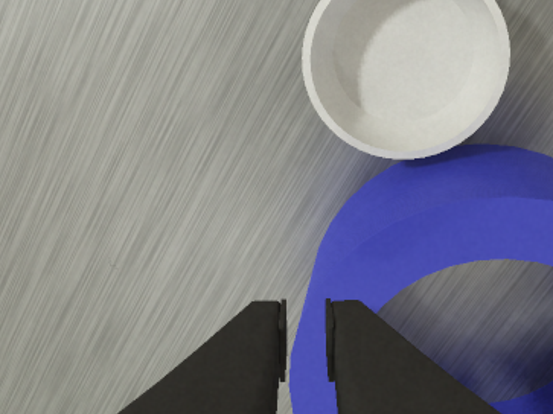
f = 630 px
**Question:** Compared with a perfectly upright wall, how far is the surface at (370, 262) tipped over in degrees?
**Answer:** 90 deg

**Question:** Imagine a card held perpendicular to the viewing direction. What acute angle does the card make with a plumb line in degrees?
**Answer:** 67 deg

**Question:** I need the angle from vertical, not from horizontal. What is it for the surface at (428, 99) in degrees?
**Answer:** 90 deg

